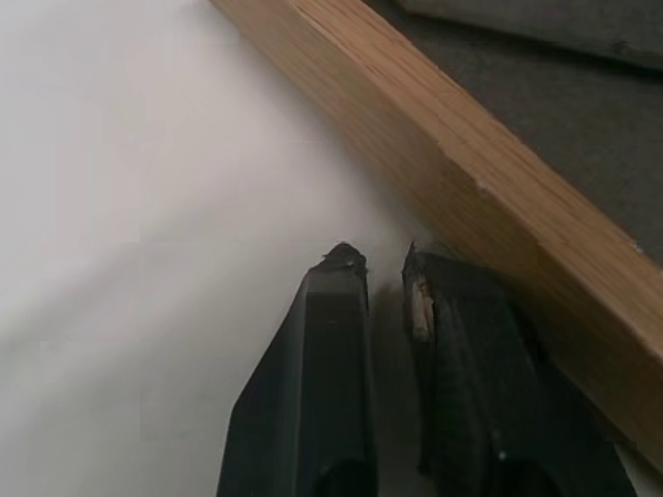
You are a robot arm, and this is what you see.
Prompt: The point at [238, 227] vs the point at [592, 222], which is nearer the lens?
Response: The point at [592, 222].

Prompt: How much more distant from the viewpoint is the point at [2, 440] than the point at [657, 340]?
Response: 2.5 centimeters.

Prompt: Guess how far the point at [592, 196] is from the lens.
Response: 8.2 centimeters.

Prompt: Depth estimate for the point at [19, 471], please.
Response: 9.1 centimeters.

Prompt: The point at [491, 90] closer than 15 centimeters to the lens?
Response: Yes.

